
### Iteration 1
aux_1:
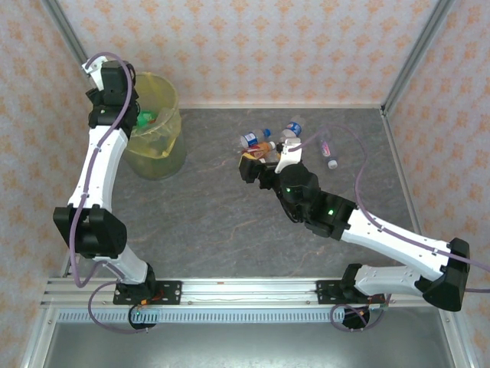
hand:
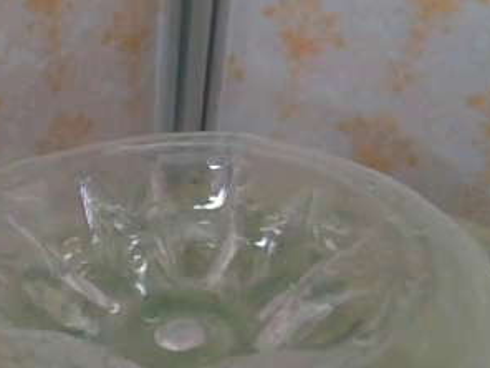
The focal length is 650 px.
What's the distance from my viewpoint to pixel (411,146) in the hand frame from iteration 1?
About 43.9 centimetres
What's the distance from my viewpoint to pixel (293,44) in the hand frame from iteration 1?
About 44.6 centimetres

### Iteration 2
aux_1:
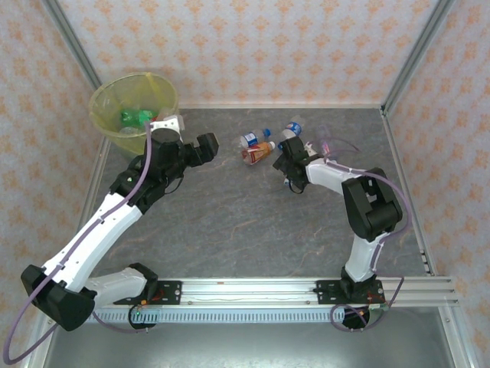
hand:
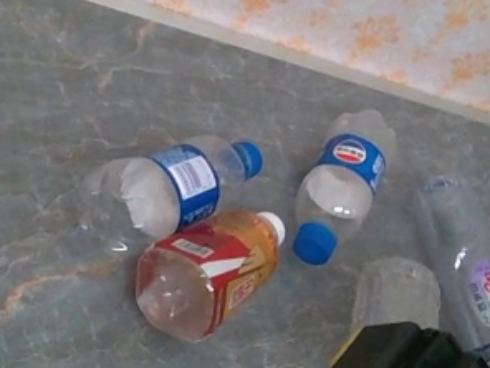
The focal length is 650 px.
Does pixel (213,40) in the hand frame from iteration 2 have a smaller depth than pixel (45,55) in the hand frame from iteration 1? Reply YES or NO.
NO
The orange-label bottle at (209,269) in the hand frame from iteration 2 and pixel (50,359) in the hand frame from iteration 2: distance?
About 11.0 centimetres
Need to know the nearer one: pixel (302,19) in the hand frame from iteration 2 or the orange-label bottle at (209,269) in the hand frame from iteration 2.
The orange-label bottle at (209,269) in the hand frame from iteration 2
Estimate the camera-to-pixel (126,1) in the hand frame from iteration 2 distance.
About 58.9 centimetres
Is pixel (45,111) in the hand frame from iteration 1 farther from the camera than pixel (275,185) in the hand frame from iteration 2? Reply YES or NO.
NO
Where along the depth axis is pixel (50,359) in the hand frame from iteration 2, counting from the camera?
About 38.4 centimetres
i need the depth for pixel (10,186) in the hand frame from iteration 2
About 42.5 centimetres
